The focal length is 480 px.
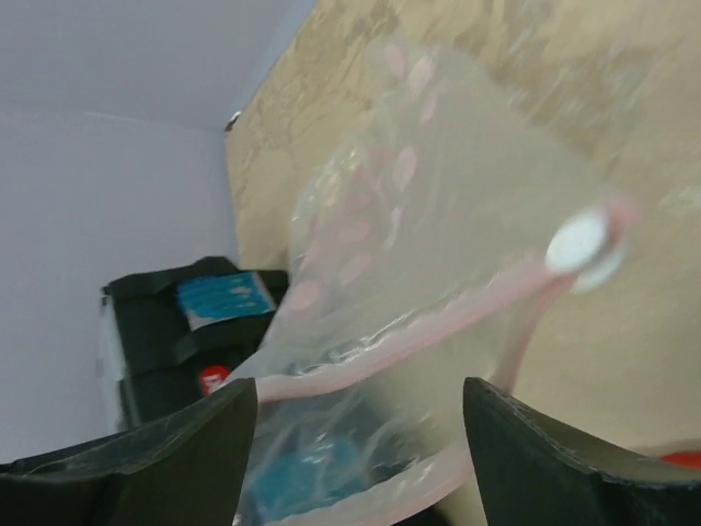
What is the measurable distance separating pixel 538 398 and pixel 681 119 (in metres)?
0.181

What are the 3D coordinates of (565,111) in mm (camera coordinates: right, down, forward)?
(130, -92, 284)

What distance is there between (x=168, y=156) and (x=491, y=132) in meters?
0.587

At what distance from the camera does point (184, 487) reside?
0.087m

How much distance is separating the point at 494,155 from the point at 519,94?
0.042 metres

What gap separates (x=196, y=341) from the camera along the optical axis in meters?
0.430

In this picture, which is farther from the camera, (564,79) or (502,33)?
(502,33)

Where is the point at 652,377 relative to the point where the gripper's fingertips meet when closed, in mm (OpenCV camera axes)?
(159, 23, 100)

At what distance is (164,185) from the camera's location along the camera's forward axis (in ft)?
2.458

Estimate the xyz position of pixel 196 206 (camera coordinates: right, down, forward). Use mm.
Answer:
(-246, -90, 769)

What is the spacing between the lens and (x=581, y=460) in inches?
2.98

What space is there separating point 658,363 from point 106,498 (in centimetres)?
26.7

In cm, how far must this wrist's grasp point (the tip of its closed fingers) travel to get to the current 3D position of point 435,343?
23.1

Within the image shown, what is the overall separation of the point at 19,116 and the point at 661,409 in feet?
2.626

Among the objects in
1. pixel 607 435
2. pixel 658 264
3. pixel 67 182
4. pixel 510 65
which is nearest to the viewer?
pixel 658 264

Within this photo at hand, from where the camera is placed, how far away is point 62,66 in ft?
2.000

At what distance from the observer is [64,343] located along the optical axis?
0.625 metres

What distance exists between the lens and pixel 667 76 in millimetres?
236

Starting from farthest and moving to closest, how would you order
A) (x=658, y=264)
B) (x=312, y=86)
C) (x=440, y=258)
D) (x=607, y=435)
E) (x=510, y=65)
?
(x=312, y=86)
(x=440, y=258)
(x=510, y=65)
(x=607, y=435)
(x=658, y=264)

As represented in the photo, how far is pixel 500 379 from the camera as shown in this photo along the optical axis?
1.087ft

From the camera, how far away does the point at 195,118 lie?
2.527 feet

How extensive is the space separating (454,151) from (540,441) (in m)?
0.301

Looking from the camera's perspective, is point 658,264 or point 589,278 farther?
point 589,278

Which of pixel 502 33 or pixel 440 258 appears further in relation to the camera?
pixel 440 258

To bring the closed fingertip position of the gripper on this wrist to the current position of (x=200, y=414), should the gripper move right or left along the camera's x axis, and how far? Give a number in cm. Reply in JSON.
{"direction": "left", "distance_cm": 3.4}

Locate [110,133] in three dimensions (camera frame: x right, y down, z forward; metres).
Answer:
(-0.362, -0.196, 0.724)

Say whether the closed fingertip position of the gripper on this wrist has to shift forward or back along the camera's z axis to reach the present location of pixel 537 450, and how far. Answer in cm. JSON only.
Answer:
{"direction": "back", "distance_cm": 6.2}
